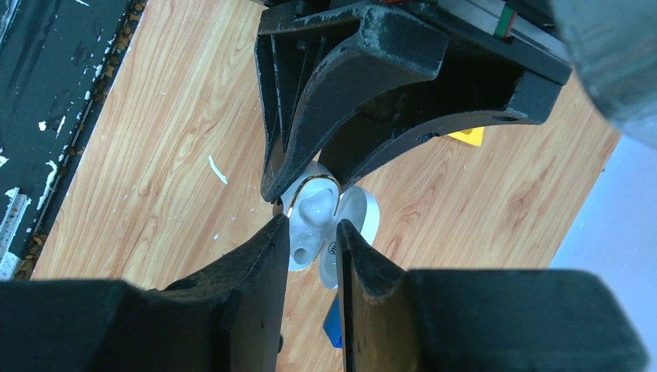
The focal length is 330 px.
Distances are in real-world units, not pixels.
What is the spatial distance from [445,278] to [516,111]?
7.7 centimetres

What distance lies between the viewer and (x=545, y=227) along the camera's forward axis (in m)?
0.561

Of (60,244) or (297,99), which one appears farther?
(60,244)

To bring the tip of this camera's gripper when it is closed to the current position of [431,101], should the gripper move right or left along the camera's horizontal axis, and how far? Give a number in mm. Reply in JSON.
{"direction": "right", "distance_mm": 42}

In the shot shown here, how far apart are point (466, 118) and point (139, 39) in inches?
11.31

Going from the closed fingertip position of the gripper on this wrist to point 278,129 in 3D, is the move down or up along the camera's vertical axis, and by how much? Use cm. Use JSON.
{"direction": "up", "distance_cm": 4.4}

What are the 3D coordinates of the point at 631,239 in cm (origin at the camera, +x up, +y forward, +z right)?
(-9.0, 52.9, 49.3)

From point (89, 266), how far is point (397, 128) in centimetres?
32.9

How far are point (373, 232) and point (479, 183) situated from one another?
0.384 metres

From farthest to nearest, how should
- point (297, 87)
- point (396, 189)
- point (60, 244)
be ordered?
point (396, 189), point (60, 244), point (297, 87)

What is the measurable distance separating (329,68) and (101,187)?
0.979ft

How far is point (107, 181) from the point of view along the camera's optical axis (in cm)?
30.1

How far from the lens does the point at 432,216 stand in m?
0.460

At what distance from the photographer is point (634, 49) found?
0.033 metres

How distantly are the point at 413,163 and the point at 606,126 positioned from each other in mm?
388

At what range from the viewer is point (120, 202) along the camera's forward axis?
30.9 cm

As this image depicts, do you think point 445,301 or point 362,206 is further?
point 362,206

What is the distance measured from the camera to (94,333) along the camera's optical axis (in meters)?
0.031

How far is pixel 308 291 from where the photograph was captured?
1.359 feet

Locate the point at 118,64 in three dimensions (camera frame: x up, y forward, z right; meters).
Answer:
(0.102, 0.282, -0.177)

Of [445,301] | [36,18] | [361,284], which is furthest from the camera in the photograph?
[36,18]

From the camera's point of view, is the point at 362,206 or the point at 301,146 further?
the point at 362,206

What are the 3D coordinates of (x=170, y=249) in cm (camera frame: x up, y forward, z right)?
(-6.7, 33.8, -15.8)

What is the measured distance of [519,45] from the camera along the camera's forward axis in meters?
0.084

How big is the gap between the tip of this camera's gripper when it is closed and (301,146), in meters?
0.039

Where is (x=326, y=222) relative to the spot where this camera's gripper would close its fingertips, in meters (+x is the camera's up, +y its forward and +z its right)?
(0.001, 0.003, 0.007)

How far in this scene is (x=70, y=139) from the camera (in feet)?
0.927
